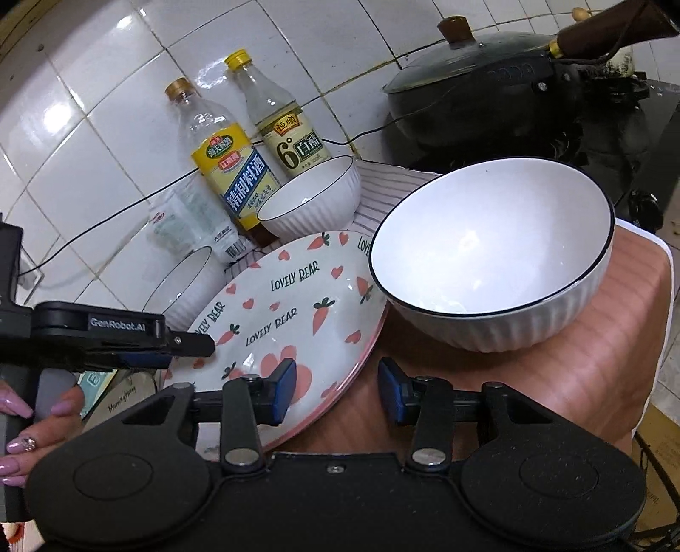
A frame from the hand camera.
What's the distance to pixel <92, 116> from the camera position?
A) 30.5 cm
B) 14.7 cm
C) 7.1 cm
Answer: A)
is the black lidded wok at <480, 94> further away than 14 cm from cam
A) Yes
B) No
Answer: A)
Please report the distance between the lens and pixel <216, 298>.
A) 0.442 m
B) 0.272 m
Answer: B)
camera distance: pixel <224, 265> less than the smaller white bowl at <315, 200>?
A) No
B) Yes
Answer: A)
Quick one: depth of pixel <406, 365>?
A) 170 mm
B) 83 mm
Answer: A)
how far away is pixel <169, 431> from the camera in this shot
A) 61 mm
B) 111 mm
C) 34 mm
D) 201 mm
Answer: A)
